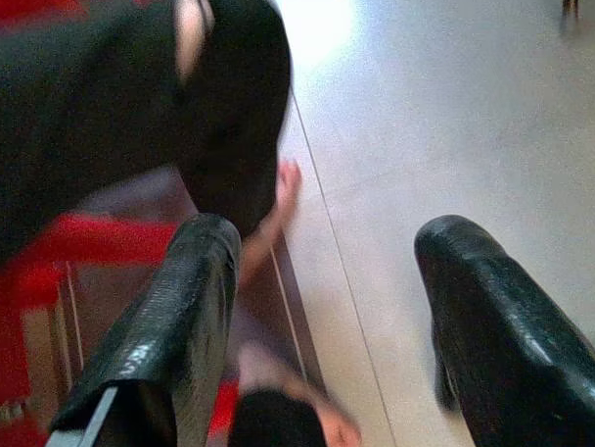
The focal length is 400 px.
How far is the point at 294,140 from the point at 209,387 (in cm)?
69.8

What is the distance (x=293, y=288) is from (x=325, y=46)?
0.46 meters

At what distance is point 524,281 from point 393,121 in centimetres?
67.6

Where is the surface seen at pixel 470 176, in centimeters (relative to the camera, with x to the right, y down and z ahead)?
(28.7, -7.7, 65.3)

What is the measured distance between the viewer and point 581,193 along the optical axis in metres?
0.61

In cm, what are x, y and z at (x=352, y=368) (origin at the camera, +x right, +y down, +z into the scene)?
(9.1, 23.7, 65.3)

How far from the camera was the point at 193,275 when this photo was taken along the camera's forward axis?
0.230 ft

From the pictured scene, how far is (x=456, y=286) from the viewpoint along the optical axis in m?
0.08

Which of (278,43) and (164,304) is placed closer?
(164,304)

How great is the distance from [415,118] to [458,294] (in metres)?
0.67

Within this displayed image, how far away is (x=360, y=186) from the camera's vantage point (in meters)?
0.70

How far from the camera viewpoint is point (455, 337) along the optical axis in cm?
8.2

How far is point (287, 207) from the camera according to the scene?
0.72 m

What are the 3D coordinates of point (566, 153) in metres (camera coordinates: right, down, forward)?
(0.430, -0.112, 0.624)

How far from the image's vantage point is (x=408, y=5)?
28.81 inches

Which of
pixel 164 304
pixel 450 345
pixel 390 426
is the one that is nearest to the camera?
pixel 164 304

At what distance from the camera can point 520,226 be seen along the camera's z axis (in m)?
0.62

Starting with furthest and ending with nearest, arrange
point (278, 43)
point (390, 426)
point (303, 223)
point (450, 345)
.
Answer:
point (303, 223) → point (390, 426) → point (278, 43) → point (450, 345)

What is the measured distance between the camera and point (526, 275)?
0.07 metres

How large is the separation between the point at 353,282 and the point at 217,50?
0.49 meters

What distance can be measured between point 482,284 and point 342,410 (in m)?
0.65

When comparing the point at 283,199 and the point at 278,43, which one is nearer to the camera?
the point at 278,43

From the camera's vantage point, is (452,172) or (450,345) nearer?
(450,345)
